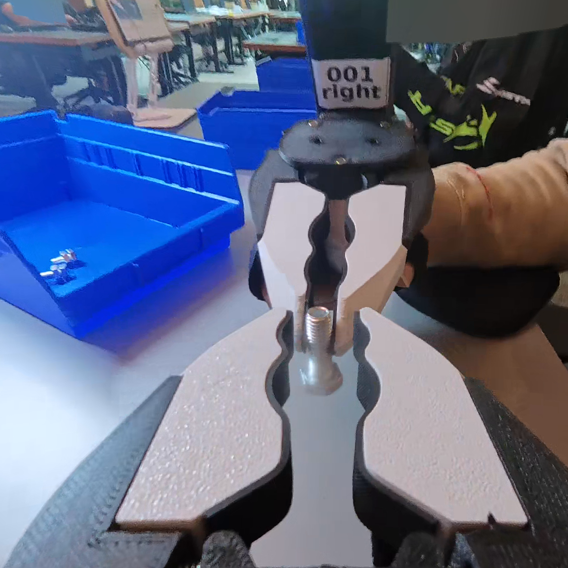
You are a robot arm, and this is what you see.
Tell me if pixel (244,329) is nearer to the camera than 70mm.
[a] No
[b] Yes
[a]
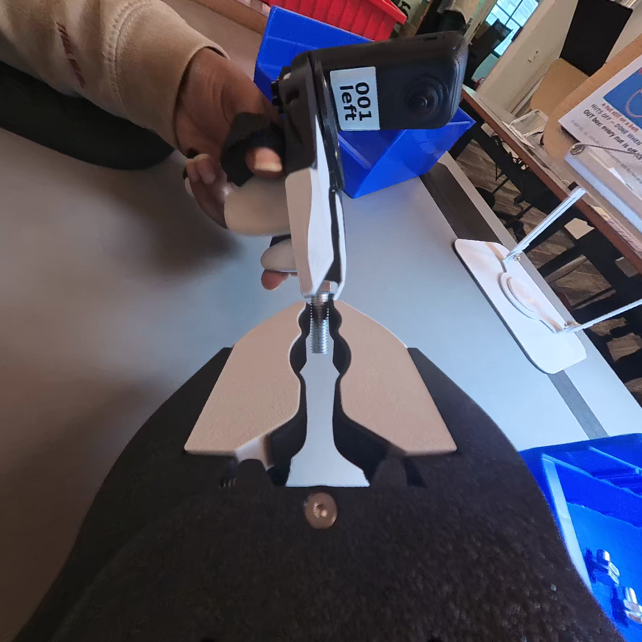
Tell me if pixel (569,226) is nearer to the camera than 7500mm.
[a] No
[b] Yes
[b]
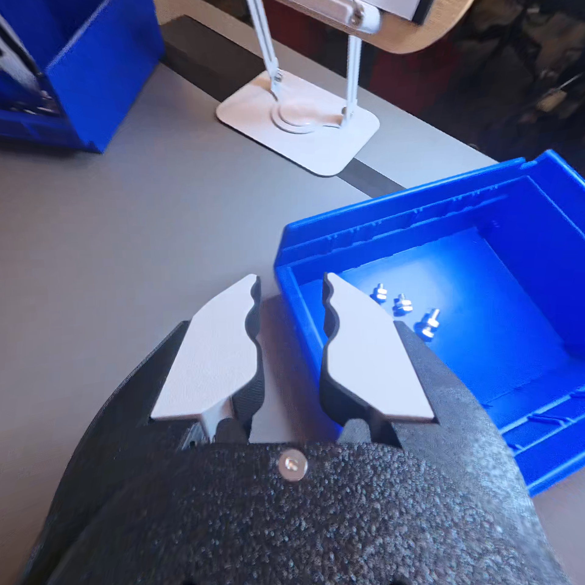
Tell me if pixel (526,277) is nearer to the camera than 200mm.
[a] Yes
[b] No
[b]
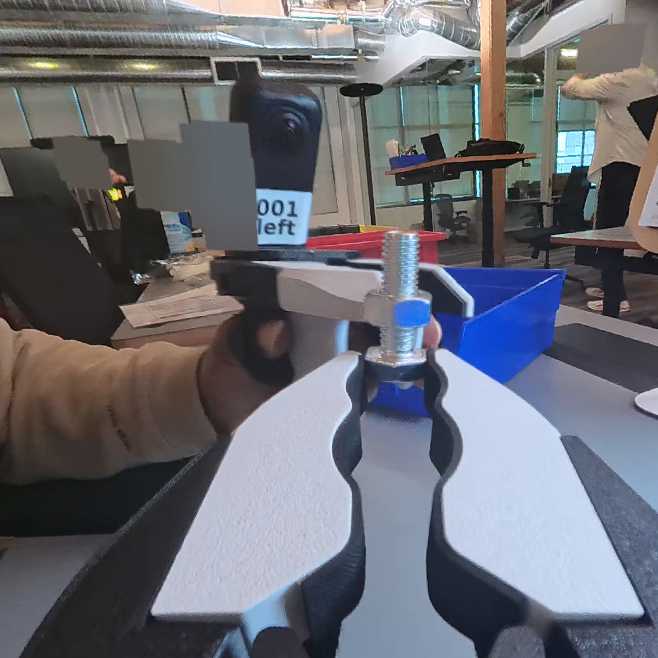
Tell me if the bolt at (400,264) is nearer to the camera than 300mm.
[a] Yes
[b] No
[a]
